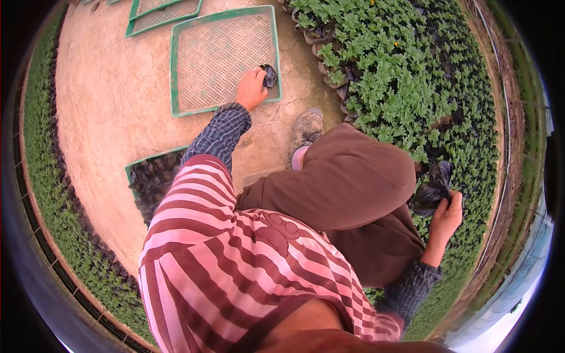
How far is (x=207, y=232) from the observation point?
160mm

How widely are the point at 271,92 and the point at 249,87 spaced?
0.14 meters

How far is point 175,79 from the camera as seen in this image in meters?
0.53

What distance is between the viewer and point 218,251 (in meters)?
0.15

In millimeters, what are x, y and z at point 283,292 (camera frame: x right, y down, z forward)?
(3, 122, 166)

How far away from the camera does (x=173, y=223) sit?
0.15 meters

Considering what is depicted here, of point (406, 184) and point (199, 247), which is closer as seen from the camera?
point (199, 247)

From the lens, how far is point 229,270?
15.2 cm

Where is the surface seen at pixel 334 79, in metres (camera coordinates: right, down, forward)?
(0.181, -0.329, 0.529)

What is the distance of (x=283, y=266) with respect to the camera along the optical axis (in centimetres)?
19.5

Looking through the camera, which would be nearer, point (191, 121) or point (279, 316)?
point (279, 316)

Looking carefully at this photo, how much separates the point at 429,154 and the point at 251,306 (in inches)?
37.96

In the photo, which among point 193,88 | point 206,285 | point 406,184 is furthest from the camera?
point 193,88

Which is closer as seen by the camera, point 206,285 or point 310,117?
point 206,285

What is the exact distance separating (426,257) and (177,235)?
0.45 m

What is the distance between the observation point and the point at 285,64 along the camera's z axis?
1.922ft

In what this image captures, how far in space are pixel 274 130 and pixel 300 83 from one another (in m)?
0.21

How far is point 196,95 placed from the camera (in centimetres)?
58.6

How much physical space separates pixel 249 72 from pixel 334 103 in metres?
0.34

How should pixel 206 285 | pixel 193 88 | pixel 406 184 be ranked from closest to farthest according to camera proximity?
pixel 206 285 → pixel 406 184 → pixel 193 88

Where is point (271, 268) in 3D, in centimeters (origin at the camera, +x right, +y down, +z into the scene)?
(-1.1, 9.8, 17.8)

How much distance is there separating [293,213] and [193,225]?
18.9 cm

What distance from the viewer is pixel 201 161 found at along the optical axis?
278mm
